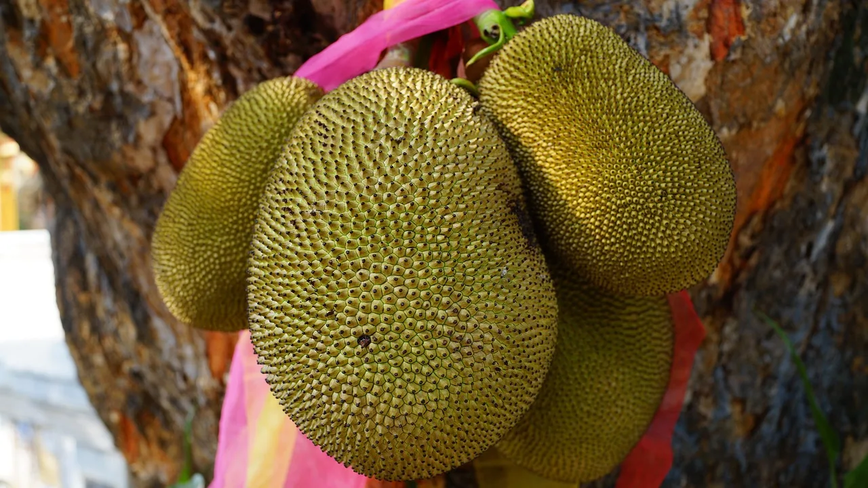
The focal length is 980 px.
Q1. How broad is the jackfruit at x=401, y=280? I need it in cm.
A1. 24.2 cm

Q2. Give me the range from the camera to the jackfruit at x=401, y=280. I need it in cm.
A2. 77.7 cm

Q3. What's the as-the-crow-flies distance from the green leaf at x=812, y=404 to the jackfruit at x=401, y=280? I need it in cm.
A3. 58.1 cm

